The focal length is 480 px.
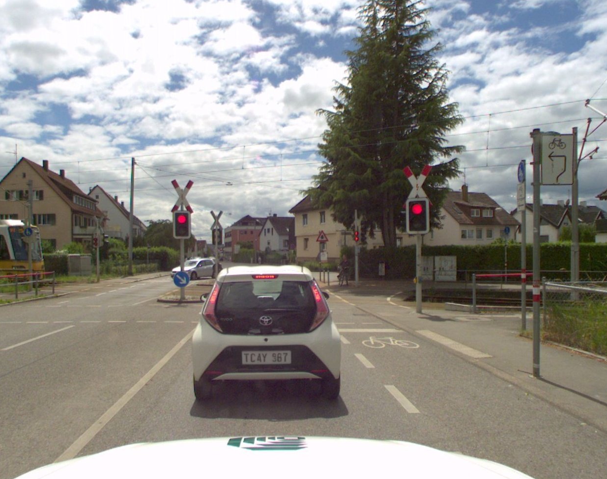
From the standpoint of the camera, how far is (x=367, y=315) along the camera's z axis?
13594mm

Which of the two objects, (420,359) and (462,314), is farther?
(462,314)

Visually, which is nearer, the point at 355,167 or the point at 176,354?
the point at 176,354

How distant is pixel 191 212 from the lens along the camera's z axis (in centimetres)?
1719

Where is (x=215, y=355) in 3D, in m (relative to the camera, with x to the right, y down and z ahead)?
(-0.94, 1.19, 4.85)

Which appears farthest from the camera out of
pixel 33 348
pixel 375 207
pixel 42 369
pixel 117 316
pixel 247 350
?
pixel 375 207

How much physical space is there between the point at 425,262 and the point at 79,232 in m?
41.7

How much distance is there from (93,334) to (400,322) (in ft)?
22.9

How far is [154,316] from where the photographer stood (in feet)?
40.5

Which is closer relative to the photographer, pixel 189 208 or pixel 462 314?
pixel 462 314

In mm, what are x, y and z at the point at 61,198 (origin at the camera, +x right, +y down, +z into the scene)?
(-27620, -4569, 51800)

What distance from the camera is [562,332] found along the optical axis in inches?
326

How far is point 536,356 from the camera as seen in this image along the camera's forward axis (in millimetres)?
7368

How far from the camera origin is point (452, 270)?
76.7ft

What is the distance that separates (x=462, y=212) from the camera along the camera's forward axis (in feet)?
200

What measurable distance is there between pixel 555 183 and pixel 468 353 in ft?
9.63

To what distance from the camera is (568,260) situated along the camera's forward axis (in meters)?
25.2

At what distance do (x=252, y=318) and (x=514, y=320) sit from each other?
28.8 feet

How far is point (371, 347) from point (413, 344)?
0.85m

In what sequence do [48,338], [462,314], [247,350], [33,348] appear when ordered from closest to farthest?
[247,350] < [33,348] < [48,338] < [462,314]

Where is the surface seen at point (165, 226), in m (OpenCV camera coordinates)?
(-21.32, -1.98, 70.75)

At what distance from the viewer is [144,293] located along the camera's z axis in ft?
70.4

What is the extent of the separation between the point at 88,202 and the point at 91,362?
61.9m
